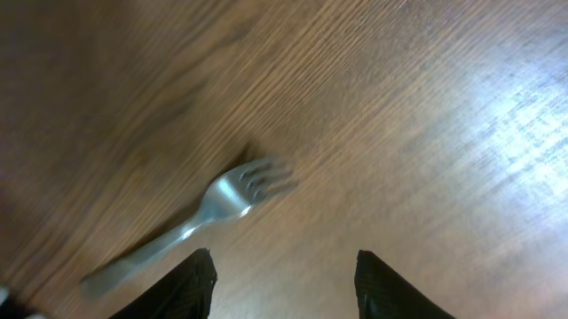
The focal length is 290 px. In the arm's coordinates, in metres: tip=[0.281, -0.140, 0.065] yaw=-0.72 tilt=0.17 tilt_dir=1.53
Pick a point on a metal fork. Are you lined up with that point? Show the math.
Metal fork: at (253, 182)
Where the gripper would land: (295, 180)
Offset right in the picture ≈ -0.025 m
Offset up in the picture ≈ 0.000 m
Picture right, in the arm's axes = (cos(yaw), sin(yaw)) = (cos(-0.72), sin(-0.72)) = (0.752, -0.659)
Picture up, in the arm's axes = (-sin(yaw), cos(yaw)) = (0.659, 0.752)
Move = offset right × picture right + offset up × picture up = -0.025 × (0.752, -0.659) + 0.000 × (0.659, 0.752) = (-0.019, 0.016) m
New position = tip + move = (0.281, -0.140) + (-0.019, 0.016) = (0.262, -0.124) m
Distance to move = √((-0.019)² + 0.016²) = 0.025 m
Lined up (within 0.02 m)? 0.025 ≥ 0.02, so no
